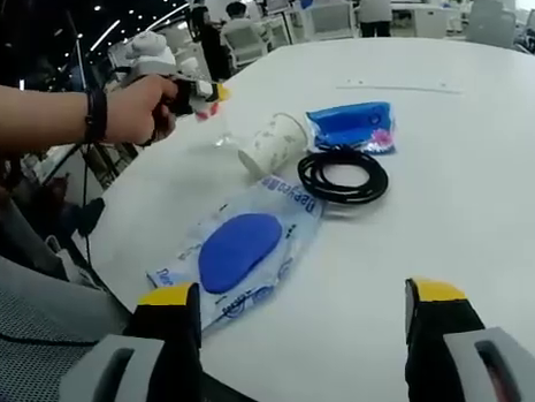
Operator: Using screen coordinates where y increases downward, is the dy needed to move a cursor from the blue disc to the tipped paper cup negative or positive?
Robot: negative
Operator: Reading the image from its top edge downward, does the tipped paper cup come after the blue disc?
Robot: no
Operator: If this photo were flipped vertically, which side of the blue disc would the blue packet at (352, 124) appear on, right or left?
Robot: right
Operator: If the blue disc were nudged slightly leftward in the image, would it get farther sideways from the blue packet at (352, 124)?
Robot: yes
